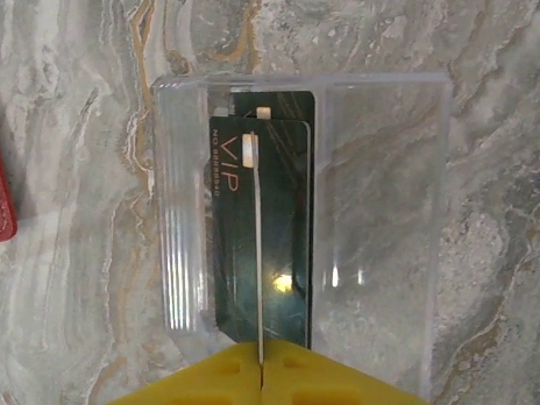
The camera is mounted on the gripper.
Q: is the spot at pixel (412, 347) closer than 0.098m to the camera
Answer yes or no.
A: no
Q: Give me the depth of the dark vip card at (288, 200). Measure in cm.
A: Its depth is about 8.9cm.
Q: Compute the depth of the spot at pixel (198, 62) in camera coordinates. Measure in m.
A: Roughly 0.168m.
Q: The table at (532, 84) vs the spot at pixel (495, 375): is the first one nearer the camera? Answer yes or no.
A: yes
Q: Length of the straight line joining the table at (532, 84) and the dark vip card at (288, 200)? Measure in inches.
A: About 6.2in apart.
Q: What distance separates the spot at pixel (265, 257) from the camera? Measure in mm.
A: 93mm from the camera.
